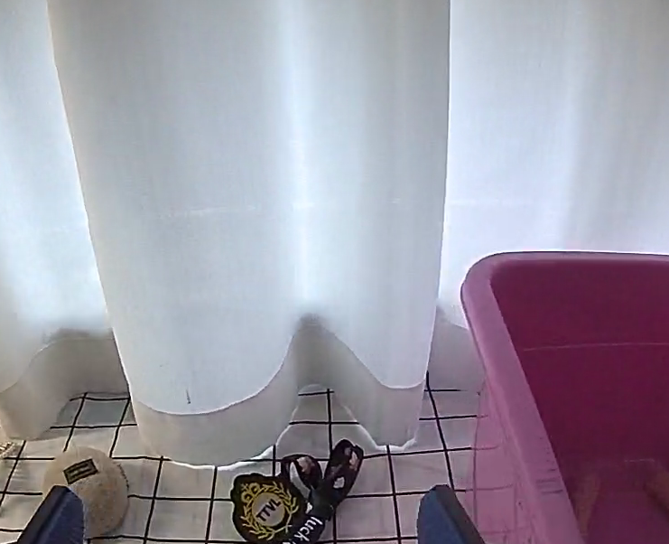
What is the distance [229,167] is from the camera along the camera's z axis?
31.3 cm

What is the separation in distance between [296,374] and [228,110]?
0.814 ft

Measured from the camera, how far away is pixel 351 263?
38.9 centimetres

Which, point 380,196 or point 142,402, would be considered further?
point 142,402

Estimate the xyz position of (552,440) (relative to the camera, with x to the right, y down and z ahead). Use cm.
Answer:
(17.1, 12.1, 39.1)

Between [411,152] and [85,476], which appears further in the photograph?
[85,476]

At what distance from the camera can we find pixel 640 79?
31.3cm

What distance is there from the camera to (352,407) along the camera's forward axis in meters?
0.459

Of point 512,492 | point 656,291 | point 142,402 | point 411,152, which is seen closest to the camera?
point 512,492

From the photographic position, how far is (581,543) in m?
0.169

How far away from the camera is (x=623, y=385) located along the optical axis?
373 mm

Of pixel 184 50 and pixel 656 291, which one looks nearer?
pixel 184 50

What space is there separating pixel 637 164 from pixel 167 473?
428 millimetres

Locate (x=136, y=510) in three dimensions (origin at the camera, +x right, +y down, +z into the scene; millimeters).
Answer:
(-150, 181, 379)

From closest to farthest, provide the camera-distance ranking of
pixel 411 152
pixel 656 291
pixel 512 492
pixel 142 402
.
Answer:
pixel 512 492, pixel 411 152, pixel 656 291, pixel 142 402

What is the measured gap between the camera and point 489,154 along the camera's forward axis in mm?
366

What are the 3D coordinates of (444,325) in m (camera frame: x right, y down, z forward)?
(0.093, 0.043, 0.461)

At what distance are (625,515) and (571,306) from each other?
0.182 metres

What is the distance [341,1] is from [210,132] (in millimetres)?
109

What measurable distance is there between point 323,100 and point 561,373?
9.51 inches

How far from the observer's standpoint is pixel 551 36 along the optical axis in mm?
318

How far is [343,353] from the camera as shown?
44.8cm

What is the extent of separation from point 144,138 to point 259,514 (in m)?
0.268
